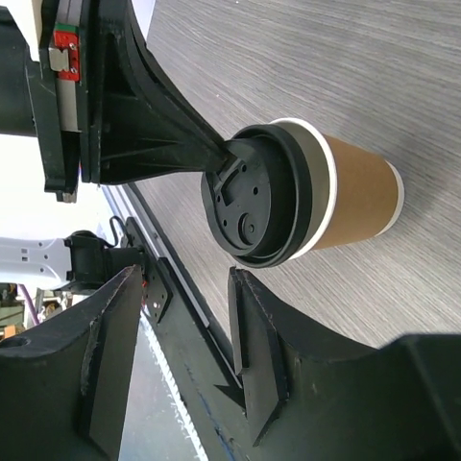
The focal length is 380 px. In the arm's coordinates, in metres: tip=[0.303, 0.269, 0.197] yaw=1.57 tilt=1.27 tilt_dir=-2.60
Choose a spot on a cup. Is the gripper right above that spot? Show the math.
Cup: at (358, 189)
Going straight down, the gripper lands at: (426, 271)
Offset right in the picture: about -0.003 m
Offset up in the picture: about 0.048 m
Picture right, in the arm's axes = (cos(yaw), sin(yaw)) = (cos(1.57), sin(1.57)) = (0.001, 1.000)
Picture up, in the arm's axes = (-sin(yaw), cos(yaw)) = (-1.000, 0.001)
Move = offset right * picture right + offset up * picture up = -0.003 * (0.001, 1.000) + 0.048 * (-1.000, 0.001) = (-0.048, -0.003) m
New position = tip + move = (0.303, 0.269) + (-0.048, -0.003) = (0.255, 0.266) m
Length of the move = sqrt((-0.048)^2 + (-0.003)^2) = 0.048 m
Lined up (within 0.02 m)? 0.048 >= 0.02, so no
